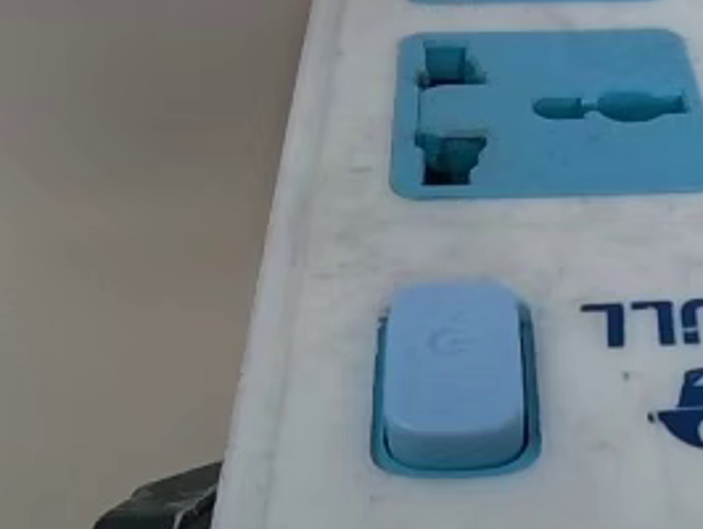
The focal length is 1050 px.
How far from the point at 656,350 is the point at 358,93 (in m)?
0.05

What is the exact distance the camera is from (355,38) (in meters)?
0.13

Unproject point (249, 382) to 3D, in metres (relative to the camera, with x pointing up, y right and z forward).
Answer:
(-0.009, -0.008, 0.085)

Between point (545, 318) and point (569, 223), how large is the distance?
0.044ft

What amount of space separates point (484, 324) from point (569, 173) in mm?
28

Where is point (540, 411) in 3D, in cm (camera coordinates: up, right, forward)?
(-1.1, 1.5, 7.9)

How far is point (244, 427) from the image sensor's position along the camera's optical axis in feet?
0.26

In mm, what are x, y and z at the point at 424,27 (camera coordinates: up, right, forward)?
(28, 9, 130)

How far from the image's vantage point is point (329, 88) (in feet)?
0.40

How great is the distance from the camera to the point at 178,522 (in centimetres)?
7.7

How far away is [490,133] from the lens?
11.1 centimetres

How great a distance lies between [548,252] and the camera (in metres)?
0.10

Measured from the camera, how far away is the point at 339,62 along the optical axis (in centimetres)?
12.6

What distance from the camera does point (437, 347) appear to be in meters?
0.08

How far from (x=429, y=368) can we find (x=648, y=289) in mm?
23

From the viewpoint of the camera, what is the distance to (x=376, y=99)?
11.8 centimetres

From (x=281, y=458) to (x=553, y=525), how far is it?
0.02 metres
